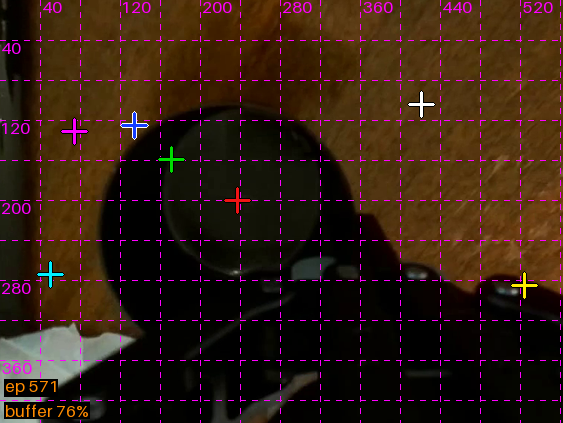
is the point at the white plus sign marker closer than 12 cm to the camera No
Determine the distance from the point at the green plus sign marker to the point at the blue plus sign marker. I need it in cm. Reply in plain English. The point at the green plus sign marker and the point at the blue plus sign marker are 4.6 cm apart.
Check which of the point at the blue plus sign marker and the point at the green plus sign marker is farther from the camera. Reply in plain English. From the camera's viewpoint, the farther of the point at the blue plus sign marker and the point at the green plus sign marker is the point at the blue plus sign marker.
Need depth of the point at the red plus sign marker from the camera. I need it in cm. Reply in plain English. The range from the camera to the point at the red plus sign marker is 19.9 cm.
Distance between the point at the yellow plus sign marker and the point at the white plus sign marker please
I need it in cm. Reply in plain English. The distance separating the point at the yellow plus sign marker and the point at the white plus sign marker is roughly 12.9 cm.
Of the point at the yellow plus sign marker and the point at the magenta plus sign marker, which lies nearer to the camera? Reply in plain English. Of the point at the yellow plus sign marker and the point at the magenta plus sign marker, nearest the camera position is the point at the yellow plus sign marker.
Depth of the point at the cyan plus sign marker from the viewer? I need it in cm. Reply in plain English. The distance from the camera to the point at the cyan plus sign marker is 25.7 cm.
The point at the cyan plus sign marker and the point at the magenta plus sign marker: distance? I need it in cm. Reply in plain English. The actual distance between the point at the cyan plus sign marker and the point at the magenta plus sign marker is close to 7.5 cm.
